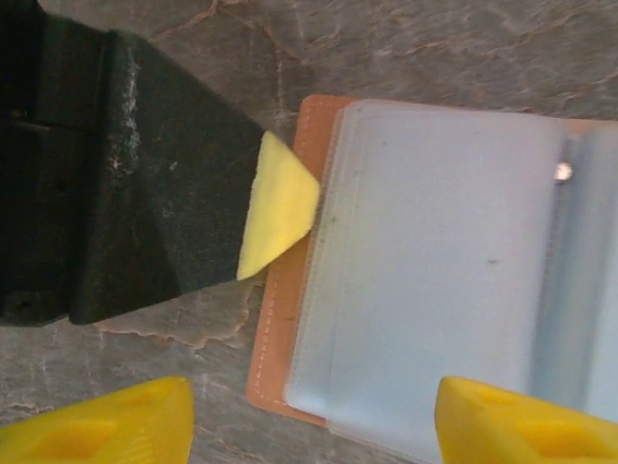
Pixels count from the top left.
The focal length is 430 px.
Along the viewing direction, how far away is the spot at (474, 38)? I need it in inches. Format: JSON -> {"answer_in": 5.2}
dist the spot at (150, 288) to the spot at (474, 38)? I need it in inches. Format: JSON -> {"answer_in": 4.7}
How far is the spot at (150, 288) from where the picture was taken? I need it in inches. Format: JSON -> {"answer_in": 3.6}
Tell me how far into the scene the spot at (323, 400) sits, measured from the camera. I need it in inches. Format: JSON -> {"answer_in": 5.1}
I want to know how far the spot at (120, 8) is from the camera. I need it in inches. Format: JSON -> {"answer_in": 6.8}
